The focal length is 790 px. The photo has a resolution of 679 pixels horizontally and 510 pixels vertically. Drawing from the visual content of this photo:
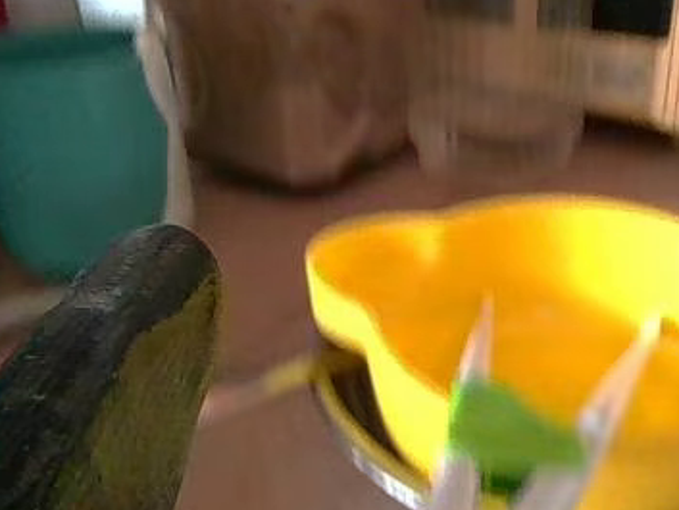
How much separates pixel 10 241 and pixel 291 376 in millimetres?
126

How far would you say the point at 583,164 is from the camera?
1.297ft

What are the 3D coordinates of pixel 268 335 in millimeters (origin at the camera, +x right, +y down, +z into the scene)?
(-25, 29, 288)

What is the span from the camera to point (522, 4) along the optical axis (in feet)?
1.193

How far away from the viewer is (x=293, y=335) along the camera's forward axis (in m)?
0.287

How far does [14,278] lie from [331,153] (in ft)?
0.476

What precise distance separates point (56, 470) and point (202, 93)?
1.095ft

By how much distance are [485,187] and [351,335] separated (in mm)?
197

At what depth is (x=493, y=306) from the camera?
0.775 feet

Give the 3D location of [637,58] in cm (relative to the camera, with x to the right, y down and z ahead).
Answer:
(15.2, -10.0, 37.8)

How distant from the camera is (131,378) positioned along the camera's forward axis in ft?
0.247

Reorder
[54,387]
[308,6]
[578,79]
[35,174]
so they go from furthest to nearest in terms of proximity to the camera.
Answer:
[578,79] → [308,6] → [35,174] → [54,387]

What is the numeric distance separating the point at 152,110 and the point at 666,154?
26.8cm

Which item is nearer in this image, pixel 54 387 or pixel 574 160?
pixel 54 387

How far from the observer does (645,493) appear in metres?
0.162

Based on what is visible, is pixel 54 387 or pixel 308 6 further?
pixel 308 6

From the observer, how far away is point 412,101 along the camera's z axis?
1.291 ft

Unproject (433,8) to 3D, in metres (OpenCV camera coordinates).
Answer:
(0.046, -0.121, 0.372)

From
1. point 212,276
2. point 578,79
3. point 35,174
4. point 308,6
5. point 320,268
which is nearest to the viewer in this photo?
point 212,276

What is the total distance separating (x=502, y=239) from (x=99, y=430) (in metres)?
0.189

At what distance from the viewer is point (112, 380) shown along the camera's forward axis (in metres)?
0.072

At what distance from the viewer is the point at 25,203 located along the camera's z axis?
11.62 inches

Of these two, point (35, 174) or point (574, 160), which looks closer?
point (35, 174)
